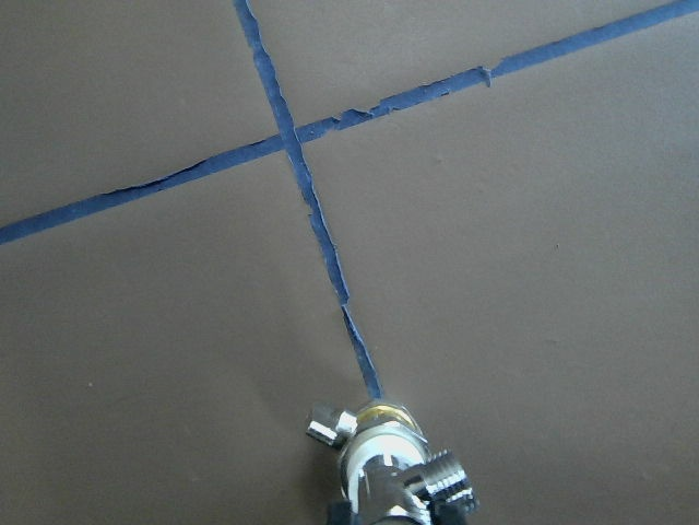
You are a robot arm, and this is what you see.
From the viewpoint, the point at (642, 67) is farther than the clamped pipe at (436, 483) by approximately 15.4 centimeters.
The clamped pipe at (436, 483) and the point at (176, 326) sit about 19.4 centimeters from each other.
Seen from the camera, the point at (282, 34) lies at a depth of 31.2 centimeters.
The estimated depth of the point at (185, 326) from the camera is 29.8 centimeters.
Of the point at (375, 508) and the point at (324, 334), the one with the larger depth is the point at (324, 334).
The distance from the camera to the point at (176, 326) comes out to 29.8 centimeters.
